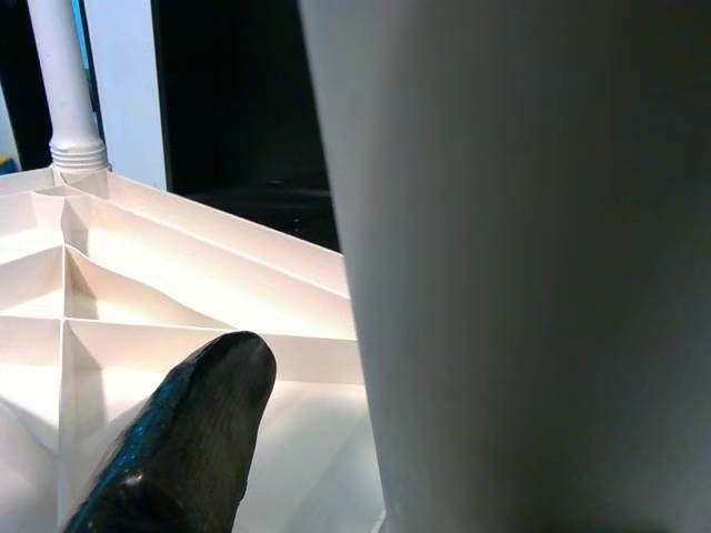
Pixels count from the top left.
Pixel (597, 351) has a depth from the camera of 70 millimeters.
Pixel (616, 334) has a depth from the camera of 69 millimeters.
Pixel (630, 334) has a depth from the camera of 69 millimeters.
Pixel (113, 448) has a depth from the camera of 70 millimeters.
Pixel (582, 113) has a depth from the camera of 61 millimeters.
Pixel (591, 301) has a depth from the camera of 67 millimeters.
